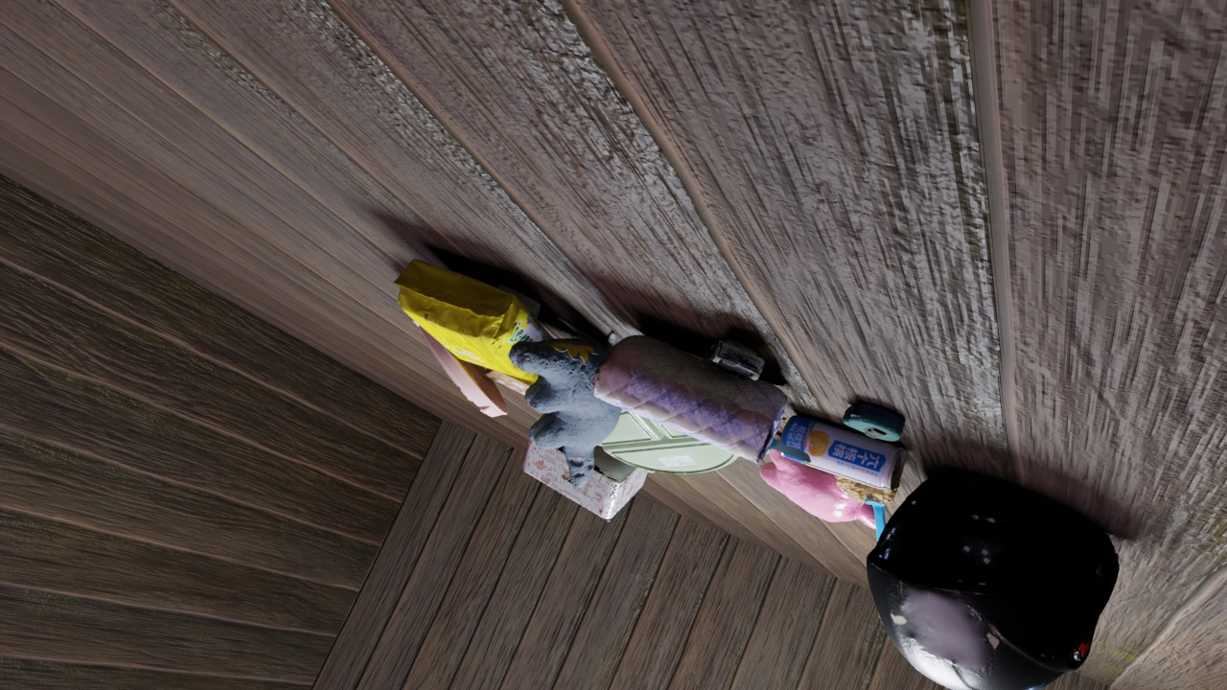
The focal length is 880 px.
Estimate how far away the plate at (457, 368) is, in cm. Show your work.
Edge pixels: (419, 326), (494, 417)
Physical size ≈ 17.3 cm
Apparent size = √((494 - 419)² + (417 - 326)²) = 118 px
Depth = focal length · physical size / apparent size = 880 · 17.3 / 118 = 129.0 cm
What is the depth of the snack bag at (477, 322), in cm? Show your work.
Edge pixels: (394, 282), (540, 336)
Physical size ≈ 19.5 cm
Apparent size = √((540 - 394)² + (336 - 282)²) = 156 px
Depth = focal length · physical size / apparent size = 880 · 19.5 / 156 = 110.0 cm
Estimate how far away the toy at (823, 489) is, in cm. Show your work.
Edge pixels: (767, 456), (875, 526)
Physical size ≈ 17.9 cm
Apparent size = √((875 - 767)² + (526 - 456)²) = 129 px
Depth = focal length · physical size / apparent size = 880 · 17.9 / 129 = 122.1 cm
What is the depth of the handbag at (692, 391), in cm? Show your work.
Edge pixels: (605, 360), (778, 429)
Physical size ≈ 20.0 cm
Apparent size = √((778 - 605)² + (429 - 360)²) = 186 px
Depth = focal length · physical size / apparent size = 880 · 20.0 / 186 = 94.6 cm
